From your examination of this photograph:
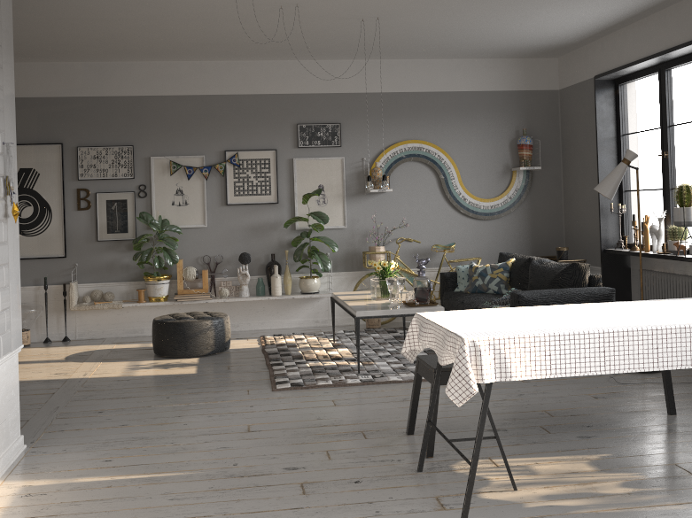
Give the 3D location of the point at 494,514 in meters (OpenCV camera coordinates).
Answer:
(0.63, 1.08, 3.43)

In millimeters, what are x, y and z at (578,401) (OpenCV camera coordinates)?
(1520, 929, 5249)

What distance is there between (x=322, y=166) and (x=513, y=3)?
9.91ft

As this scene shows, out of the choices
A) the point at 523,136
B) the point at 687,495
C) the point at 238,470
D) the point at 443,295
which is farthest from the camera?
the point at 523,136

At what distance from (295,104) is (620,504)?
6.16m

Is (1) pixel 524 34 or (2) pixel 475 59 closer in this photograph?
(1) pixel 524 34

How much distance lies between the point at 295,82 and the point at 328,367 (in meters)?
3.65

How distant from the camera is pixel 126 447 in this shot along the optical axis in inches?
179

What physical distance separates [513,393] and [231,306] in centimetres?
404

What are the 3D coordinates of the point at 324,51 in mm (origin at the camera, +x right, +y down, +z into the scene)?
(-227, -2218, 8251)

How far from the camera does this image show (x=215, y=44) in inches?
303

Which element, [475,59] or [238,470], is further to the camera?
[475,59]

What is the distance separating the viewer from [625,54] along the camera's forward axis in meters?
7.62

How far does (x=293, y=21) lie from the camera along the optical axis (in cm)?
685

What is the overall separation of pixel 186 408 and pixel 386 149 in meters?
4.41

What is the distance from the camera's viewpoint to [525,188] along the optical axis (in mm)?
9125

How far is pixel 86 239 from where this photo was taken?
8448 mm

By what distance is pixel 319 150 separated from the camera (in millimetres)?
8768

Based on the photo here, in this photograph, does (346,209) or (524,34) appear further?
(346,209)

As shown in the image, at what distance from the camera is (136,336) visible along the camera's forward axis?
856 cm

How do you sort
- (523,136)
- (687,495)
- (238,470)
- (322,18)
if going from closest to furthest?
(687,495) < (238,470) < (322,18) < (523,136)

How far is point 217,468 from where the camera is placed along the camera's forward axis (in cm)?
413

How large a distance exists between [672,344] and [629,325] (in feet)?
0.59
